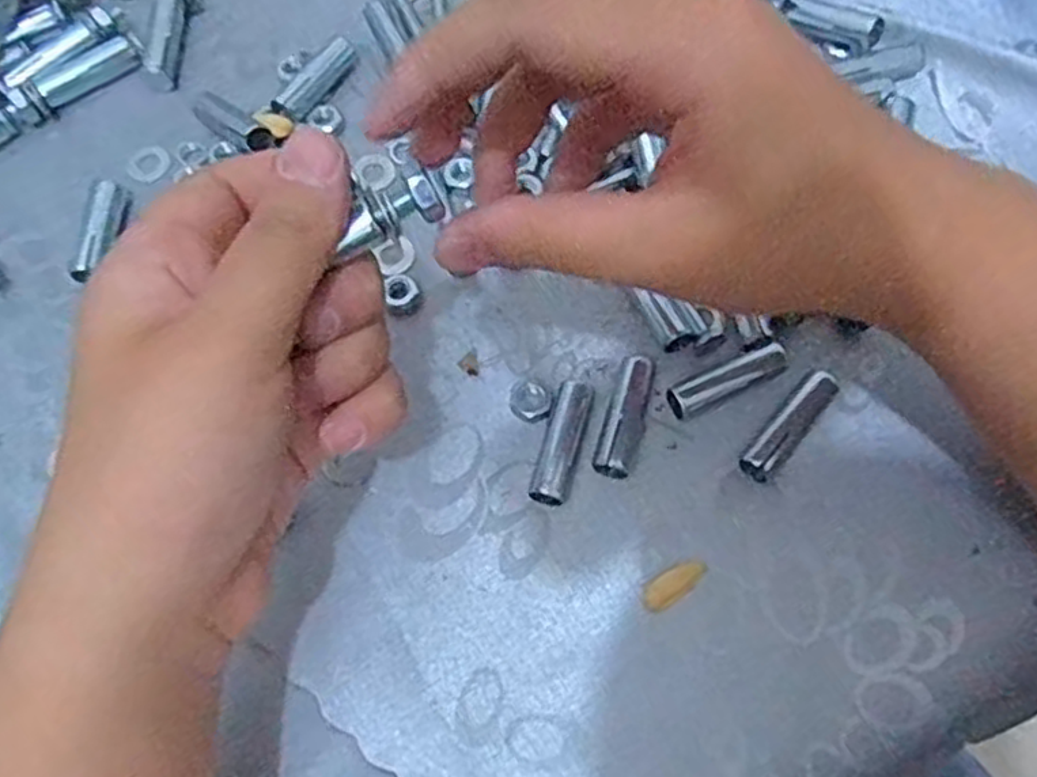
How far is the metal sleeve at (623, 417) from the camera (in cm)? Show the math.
Opposite edges: (643, 356), (609, 477)
True span ~ 4.0 cm
Apparent span = sqrt((643 - 609)**2 + (477 - 356)**2) = 126 px
Focal length ~ 840 px
Distance from the camera = focal length * true span / apparent span = 840 * 4.0 / 126 = 26.7 cm
